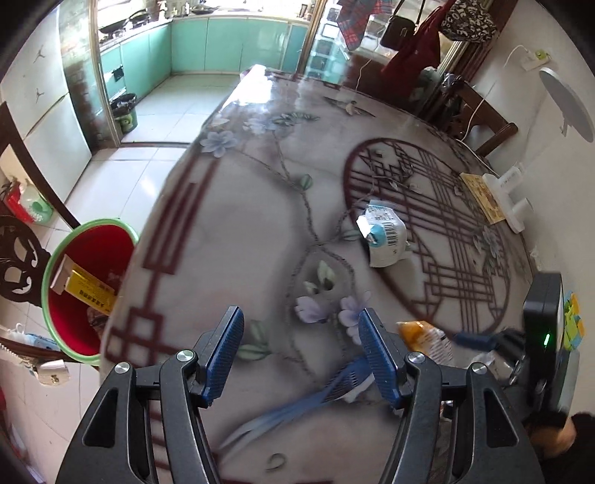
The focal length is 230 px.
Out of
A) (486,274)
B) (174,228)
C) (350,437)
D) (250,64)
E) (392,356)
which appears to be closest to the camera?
(392,356)

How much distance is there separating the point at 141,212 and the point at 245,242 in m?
1.127

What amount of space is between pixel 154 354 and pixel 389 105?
0.769 meters

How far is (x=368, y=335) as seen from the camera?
10.0cm

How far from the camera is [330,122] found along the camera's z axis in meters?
0.402

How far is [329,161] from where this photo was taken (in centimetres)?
34.1

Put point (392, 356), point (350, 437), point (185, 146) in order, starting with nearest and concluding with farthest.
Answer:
point (392, 356) < point (350, 437) < point (185, 146)

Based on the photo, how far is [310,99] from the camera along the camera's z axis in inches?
17.14

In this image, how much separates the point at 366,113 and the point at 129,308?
0.589 meters

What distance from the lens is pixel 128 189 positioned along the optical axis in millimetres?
1062

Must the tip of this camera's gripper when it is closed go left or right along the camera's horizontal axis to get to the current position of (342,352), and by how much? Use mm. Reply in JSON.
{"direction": "right", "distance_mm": 46}

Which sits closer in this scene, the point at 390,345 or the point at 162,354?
the point at 390,345

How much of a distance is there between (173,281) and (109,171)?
1545 mm

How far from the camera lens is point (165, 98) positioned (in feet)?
5.064

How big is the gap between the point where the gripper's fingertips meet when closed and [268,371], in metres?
0.104

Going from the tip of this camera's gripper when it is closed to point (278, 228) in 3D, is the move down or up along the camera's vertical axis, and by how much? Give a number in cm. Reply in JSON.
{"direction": "up", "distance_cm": 6.1}

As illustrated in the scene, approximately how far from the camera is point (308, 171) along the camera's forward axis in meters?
0.319

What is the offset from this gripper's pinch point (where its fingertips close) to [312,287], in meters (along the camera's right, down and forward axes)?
(0.015, 0.004, 0.111)

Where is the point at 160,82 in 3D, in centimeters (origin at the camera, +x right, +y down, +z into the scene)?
(-150.7, -184.5, 165.3)

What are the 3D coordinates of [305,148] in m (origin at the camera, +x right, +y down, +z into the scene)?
(0.012, -0.164, 0.343)

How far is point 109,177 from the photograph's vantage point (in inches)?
41.93

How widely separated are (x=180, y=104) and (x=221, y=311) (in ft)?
6.898

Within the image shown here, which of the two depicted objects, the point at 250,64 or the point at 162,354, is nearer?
the point at 162,354

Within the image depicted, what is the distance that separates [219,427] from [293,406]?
7.5 centimetres

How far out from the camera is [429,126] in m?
0.561

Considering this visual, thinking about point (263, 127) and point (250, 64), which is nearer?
point (263, 127)

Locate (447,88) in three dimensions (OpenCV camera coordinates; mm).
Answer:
(705, -769, 703)
